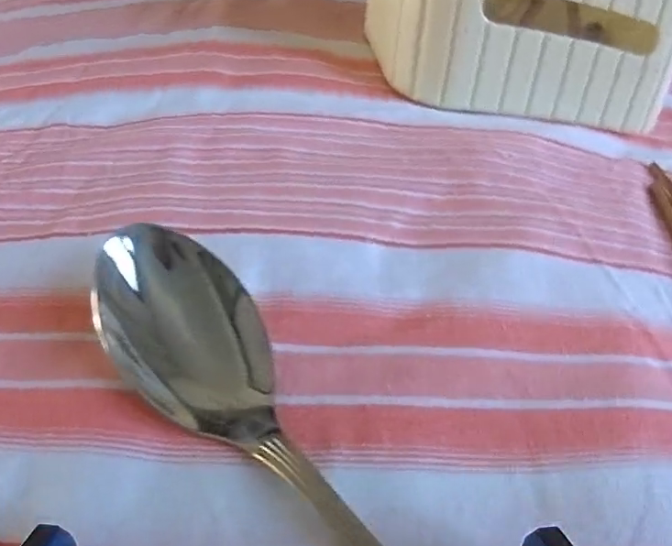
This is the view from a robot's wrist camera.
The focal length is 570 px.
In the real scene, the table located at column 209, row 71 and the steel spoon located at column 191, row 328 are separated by 7in, point to point.
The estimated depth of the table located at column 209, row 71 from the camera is 11in.
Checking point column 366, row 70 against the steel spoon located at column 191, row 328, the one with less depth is the steel spoon located at column 191, row 328.
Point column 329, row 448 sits 5in from the camera.
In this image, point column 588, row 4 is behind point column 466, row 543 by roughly 4in.
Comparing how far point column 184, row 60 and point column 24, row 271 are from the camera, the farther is point column 184, row 60.
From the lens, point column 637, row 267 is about 8in away.
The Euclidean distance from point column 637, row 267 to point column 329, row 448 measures 6in.
